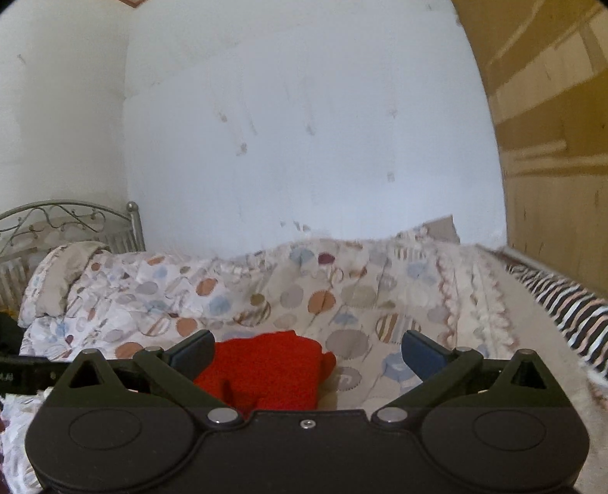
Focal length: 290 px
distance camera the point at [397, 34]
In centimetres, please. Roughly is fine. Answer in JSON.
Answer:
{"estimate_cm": 121}
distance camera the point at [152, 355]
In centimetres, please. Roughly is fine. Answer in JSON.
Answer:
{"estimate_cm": 8}
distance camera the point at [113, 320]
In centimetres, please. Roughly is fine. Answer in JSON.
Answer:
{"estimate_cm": 57}
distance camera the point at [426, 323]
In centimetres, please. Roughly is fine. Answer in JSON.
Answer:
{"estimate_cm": 46}
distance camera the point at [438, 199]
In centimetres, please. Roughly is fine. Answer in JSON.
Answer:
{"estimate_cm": 133}
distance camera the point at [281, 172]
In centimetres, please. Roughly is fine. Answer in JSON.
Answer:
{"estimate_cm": 152}
